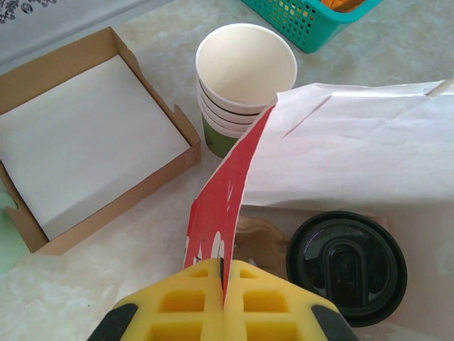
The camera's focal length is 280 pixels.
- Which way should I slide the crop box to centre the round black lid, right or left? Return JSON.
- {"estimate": "right"}
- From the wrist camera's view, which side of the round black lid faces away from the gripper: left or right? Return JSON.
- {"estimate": "right"}
